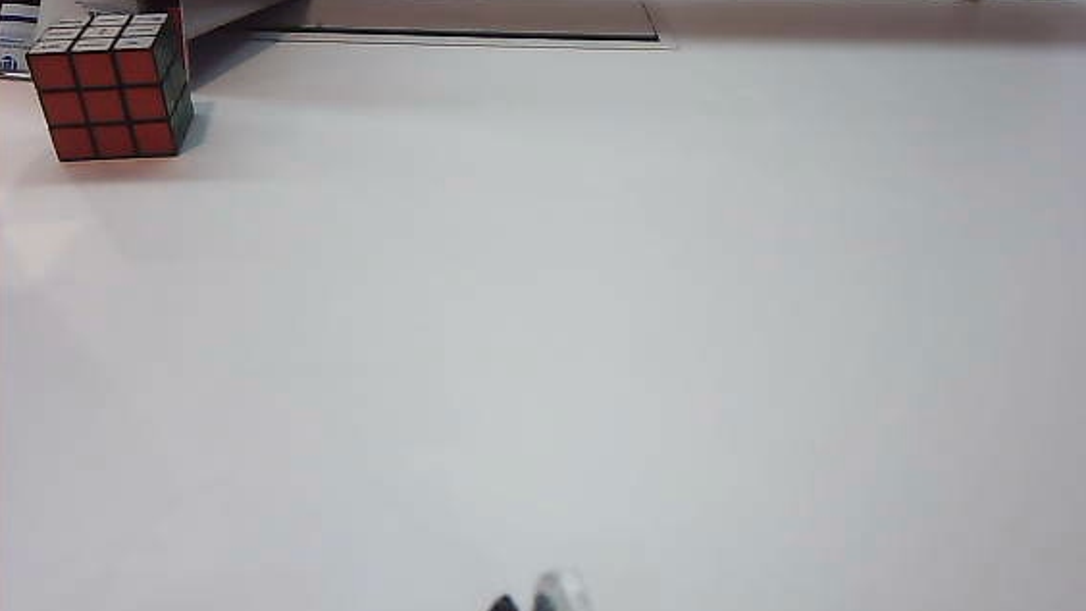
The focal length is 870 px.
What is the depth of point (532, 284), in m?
0.386
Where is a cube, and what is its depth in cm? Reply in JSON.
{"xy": [108, 76], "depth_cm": 43.5}
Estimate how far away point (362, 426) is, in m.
0.307
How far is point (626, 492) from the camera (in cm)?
28.9
